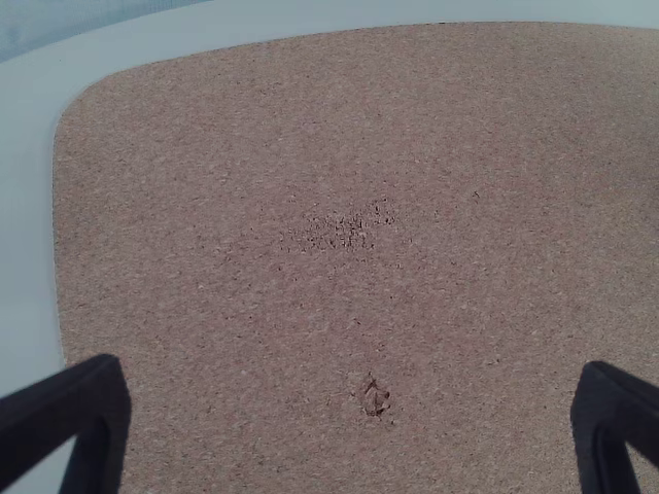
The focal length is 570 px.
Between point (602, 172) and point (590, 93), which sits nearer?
point (602, 172)

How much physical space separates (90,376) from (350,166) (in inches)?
7.25

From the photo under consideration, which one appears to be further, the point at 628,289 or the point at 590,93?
the point at 590,93

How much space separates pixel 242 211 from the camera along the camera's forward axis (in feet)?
0.773

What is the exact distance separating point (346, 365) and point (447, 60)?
172mm

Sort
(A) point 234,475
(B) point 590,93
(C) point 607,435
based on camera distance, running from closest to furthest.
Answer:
(C) point 607,435, (A) point 234,475, (B) point 590,93

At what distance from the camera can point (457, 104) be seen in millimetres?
273

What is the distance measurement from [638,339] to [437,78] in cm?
16.5

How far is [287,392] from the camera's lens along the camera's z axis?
207mm

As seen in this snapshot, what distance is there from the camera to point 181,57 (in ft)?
0.883

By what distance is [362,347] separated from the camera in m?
0.217

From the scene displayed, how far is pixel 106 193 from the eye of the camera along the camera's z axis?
9.15 inches

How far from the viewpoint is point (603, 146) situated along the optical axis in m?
0.275

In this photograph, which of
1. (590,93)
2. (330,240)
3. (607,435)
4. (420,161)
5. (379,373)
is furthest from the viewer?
(590,93)

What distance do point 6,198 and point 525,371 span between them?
0.253m

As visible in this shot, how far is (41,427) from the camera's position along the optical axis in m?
0.065

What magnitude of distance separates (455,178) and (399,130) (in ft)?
0.116

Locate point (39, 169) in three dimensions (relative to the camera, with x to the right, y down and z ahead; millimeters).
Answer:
(-155, -43, 235)

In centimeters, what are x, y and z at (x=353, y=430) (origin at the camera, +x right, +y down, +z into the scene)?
(-0.1, 6.5, 20.4)

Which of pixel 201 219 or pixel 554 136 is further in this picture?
pixel 554 136

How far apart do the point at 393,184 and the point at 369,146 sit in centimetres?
2.3

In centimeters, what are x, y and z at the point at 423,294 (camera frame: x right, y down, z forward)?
(2.8, 1.5, 22.9)

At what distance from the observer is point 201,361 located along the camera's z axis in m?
0.208
